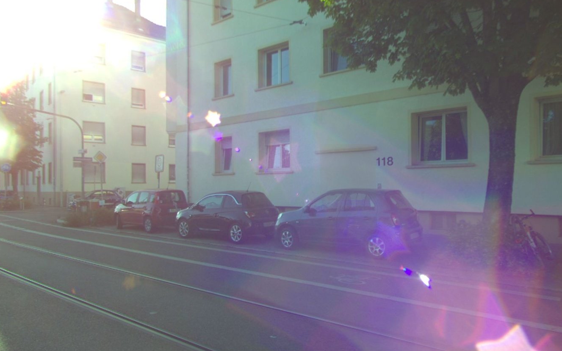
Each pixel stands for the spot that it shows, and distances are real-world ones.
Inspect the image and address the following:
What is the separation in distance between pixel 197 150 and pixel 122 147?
19.5 metres

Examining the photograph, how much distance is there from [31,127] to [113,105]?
6290 mm

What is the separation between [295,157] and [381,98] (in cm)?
372

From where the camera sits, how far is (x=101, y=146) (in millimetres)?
34548

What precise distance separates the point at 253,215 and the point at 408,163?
4.69 meters

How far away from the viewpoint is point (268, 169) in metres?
16.4

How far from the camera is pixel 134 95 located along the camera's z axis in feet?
120

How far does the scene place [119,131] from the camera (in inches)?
1396

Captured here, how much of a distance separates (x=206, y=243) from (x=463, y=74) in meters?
8.00

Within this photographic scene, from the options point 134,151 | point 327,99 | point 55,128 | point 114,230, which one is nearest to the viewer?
point 327,99

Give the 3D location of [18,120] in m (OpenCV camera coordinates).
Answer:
(-19.35, -3.97, 31.24)

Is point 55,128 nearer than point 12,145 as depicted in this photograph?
No

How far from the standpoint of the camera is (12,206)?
99.2ft

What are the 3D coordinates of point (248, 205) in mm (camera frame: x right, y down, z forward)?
(-916, 836, 11961)

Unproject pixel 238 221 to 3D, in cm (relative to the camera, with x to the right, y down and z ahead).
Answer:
(-118, 126, 1185)

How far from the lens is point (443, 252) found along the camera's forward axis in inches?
331

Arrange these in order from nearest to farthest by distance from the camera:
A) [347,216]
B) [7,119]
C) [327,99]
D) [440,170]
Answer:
[347,216] → [440,170] → [327,99] → [7,119]

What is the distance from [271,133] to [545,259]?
10.5 m

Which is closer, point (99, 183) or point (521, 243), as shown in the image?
point (521, 243)

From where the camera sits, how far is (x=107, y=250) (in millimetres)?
10490

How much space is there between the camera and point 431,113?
12325 millimetres

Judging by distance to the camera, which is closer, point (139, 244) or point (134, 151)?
point (139, 244)

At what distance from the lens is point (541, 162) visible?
1004cm
